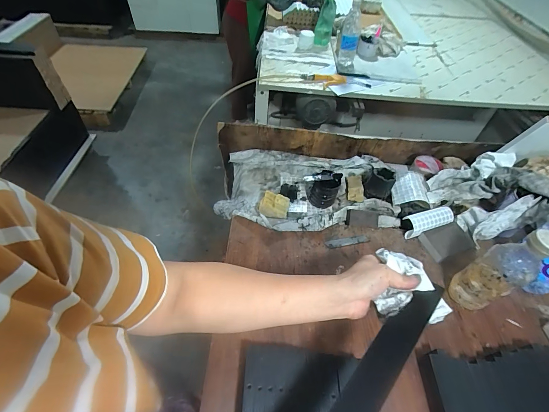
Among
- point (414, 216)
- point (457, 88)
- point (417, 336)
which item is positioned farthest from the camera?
point (457, 88)

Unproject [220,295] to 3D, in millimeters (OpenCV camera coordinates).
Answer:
(-64, 105, 343)

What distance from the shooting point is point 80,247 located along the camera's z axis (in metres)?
0.22

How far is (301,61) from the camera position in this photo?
1180 mm

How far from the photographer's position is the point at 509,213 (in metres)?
0.61

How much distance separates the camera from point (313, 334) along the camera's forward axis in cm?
51.4

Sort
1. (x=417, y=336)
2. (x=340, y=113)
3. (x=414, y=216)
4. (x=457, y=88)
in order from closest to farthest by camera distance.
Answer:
(x=417, y=336), (x=414, y=216), (x=457, y=88), (x=340, y=113)

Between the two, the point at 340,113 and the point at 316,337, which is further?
the point at 340,113

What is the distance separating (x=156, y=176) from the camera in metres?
1.80

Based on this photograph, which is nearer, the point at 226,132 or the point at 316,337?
the point at 316,337

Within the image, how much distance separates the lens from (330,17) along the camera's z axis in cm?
117.4

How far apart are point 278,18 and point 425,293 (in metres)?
1.36

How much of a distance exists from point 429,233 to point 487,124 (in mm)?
1299

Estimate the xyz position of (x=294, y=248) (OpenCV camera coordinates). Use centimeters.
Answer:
(4.3, 9.0, 61.8)

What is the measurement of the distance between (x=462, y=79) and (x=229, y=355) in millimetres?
1302

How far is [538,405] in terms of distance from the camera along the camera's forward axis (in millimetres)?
433

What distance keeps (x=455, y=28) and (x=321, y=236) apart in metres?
1.46

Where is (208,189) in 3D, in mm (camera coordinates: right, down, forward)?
(-448, -113, 1997)

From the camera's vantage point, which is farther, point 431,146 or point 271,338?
point 431,146

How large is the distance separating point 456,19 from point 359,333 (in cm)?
174.6

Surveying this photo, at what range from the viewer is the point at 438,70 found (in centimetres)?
119.7

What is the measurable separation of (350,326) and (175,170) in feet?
5.88

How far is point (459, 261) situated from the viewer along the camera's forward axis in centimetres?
61.4
